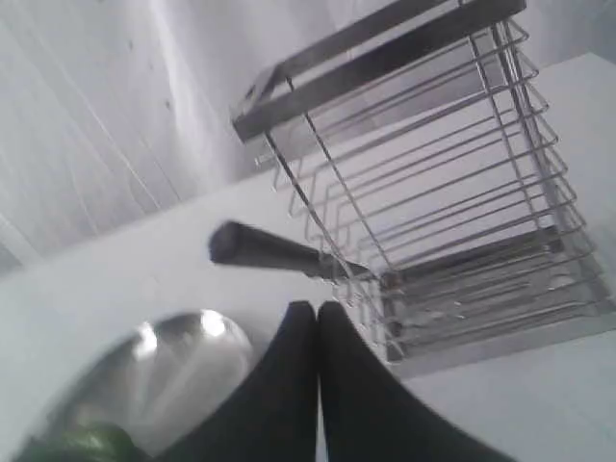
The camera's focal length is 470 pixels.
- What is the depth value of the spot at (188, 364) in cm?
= 45.7
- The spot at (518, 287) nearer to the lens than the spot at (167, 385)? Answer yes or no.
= yes
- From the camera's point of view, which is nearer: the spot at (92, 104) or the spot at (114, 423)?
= spot at (114, 423)
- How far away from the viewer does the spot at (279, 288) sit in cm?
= 50.3
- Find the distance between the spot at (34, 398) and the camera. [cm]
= 54.0
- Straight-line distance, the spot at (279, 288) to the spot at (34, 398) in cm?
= 30.9
